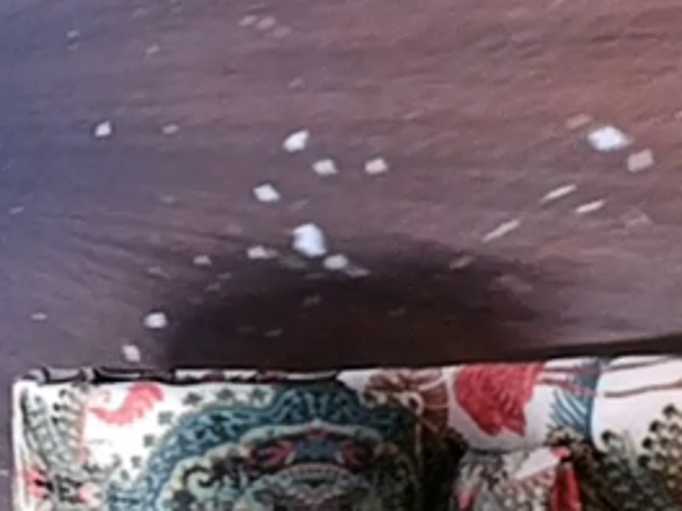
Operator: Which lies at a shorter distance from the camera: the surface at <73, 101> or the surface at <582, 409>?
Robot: surface at <582, 409>
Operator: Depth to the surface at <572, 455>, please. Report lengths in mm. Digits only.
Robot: 91
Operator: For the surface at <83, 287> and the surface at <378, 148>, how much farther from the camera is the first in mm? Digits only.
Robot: 50
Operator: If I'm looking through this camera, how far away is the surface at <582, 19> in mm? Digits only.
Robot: 102
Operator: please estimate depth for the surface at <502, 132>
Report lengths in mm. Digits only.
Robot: 110
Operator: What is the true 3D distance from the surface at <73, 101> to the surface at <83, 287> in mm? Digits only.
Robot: 40
